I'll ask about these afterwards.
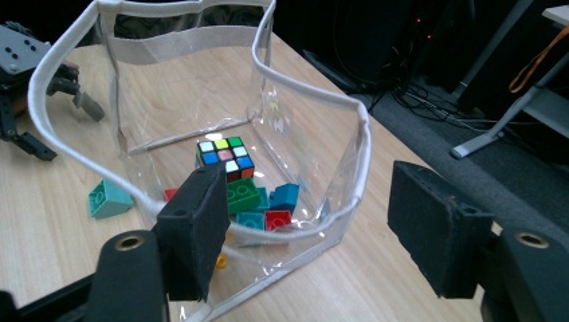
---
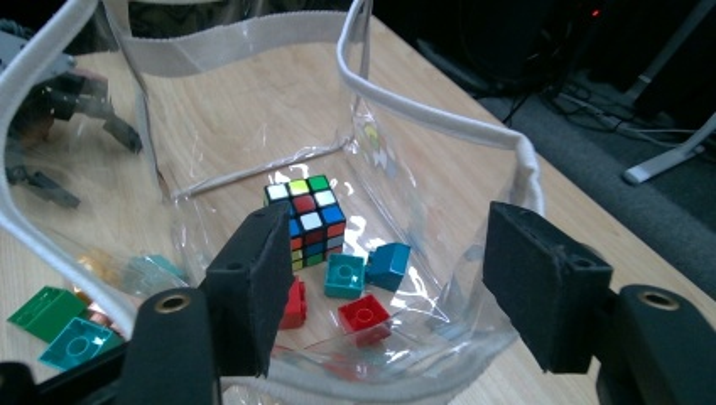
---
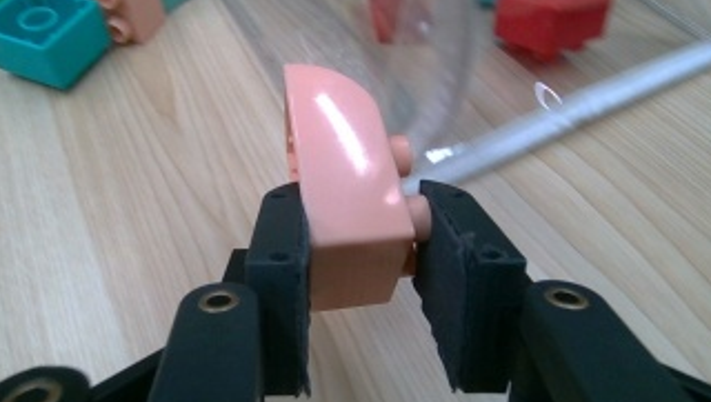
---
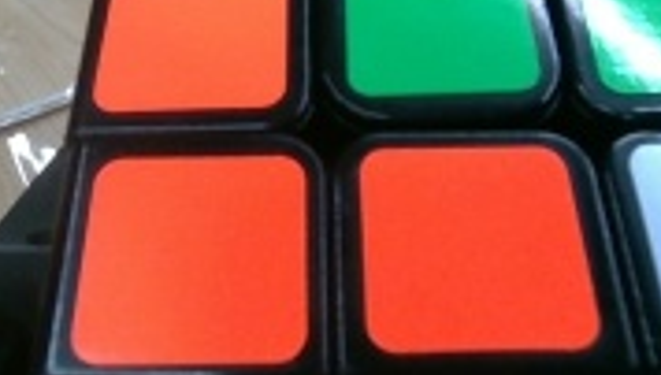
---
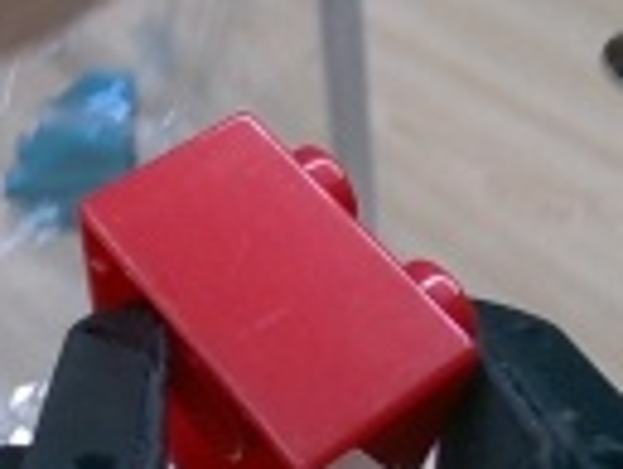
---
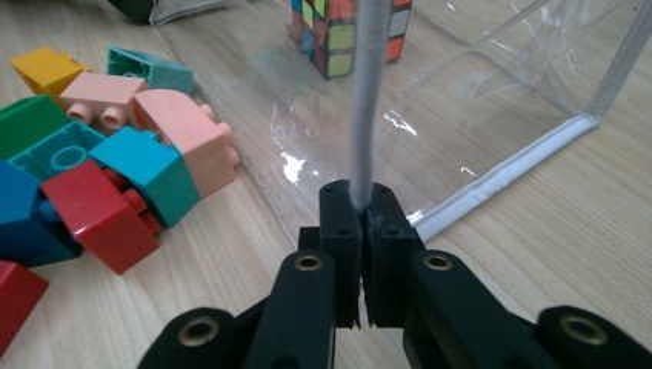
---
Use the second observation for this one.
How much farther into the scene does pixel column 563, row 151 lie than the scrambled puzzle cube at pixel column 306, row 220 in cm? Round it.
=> 121 centimetres
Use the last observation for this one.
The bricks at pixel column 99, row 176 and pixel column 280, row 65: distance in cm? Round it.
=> 14 centimetres
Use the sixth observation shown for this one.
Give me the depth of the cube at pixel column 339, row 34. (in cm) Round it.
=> 19 centimetres
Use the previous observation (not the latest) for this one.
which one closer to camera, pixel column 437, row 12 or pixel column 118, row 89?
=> Pixel column 118, row 89
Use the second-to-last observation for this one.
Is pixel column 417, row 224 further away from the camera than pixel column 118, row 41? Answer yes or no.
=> No
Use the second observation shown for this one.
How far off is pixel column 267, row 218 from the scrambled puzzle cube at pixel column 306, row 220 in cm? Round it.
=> 20 centimetres
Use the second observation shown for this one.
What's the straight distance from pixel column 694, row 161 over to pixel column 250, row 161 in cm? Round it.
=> 194 centimetres
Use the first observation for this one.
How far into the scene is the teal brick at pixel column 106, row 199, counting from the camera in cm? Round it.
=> 31 centimetres
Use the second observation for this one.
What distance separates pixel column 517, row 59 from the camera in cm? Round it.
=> 154 centimetres
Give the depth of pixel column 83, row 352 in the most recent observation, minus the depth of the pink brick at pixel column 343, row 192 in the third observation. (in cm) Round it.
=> 4 centimetres
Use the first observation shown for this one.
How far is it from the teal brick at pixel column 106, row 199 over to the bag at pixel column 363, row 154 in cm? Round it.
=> 27 centimetres
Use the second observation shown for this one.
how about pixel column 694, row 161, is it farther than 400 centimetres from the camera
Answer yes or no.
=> No
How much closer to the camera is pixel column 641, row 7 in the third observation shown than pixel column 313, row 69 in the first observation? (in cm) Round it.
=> 40 centimetres
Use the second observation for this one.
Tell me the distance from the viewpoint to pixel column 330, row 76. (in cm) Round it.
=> 52 centimetres
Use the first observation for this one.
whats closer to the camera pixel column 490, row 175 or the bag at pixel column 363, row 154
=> The bag at pixel column 363, row 154
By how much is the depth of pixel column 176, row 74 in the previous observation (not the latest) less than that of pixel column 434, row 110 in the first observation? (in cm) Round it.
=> 150 centimetres
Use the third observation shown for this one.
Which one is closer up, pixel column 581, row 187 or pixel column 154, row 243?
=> Pixel column 154, row 243
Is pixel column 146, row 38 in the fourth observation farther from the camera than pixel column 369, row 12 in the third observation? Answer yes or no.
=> No
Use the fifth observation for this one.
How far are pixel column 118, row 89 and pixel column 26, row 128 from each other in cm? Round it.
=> 5 centimetres
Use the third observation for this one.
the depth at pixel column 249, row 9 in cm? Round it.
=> 22 centimetres
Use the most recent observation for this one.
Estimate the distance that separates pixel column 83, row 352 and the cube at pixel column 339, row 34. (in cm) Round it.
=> 19 centimetres
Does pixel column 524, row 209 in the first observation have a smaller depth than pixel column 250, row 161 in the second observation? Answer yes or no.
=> No
